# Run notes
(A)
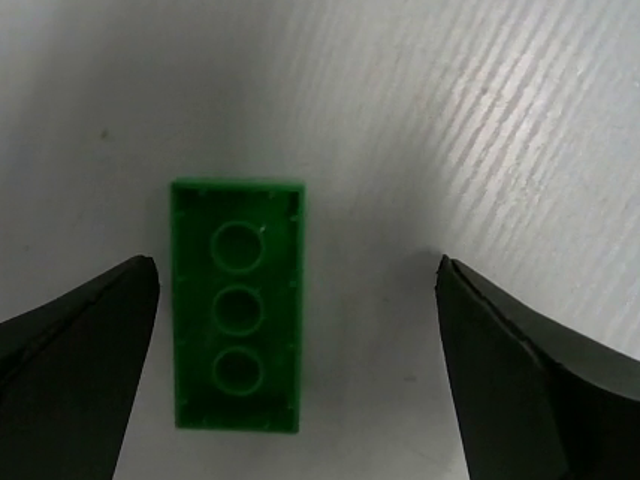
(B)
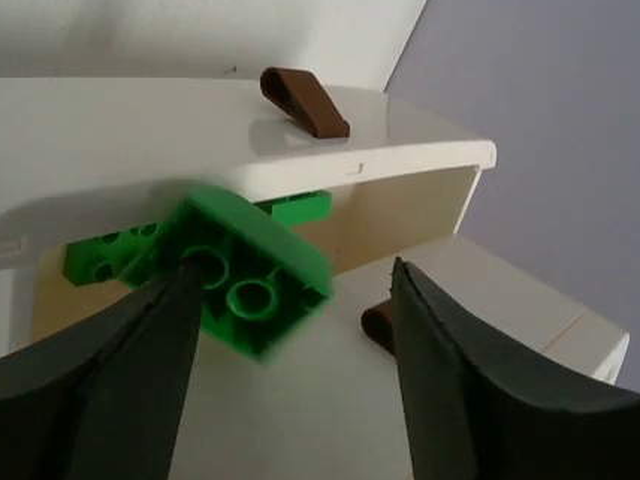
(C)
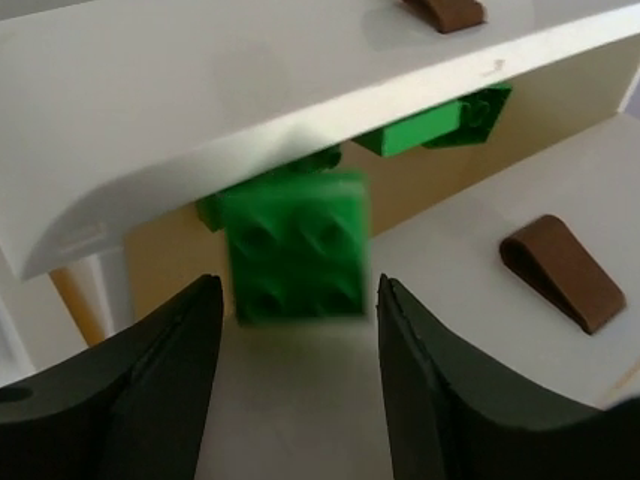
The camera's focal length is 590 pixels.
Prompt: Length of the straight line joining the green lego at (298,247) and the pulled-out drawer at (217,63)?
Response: 5.0 centimeters.

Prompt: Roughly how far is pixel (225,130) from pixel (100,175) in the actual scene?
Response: 2.7 centimeters.

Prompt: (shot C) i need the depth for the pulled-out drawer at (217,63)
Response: 14.3 centimeters.

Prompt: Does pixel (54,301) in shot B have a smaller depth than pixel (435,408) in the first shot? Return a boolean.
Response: False

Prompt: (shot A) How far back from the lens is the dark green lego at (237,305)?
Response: 14.5 centimeters.

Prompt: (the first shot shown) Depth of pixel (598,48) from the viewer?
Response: 13.7 centimeters.

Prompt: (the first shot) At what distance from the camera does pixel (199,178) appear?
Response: 13.8 centimeters.

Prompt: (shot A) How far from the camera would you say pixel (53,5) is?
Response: 13.6 centimeters.

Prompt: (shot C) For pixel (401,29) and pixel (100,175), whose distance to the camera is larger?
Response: Pixel (401,29).

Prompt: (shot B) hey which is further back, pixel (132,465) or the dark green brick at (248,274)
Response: The dark green brick at (248,274).

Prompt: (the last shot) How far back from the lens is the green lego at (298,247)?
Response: 13.9 centimeters.

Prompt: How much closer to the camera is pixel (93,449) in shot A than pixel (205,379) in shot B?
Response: 6.4 centimeters.

